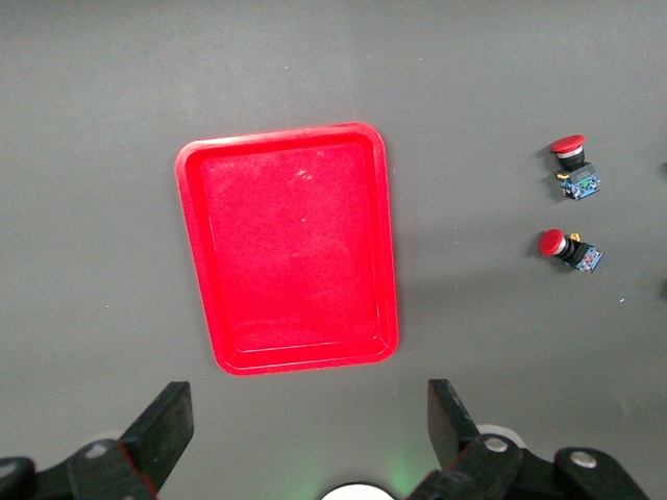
fingertip-to-red tray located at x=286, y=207 distance = 40 cm
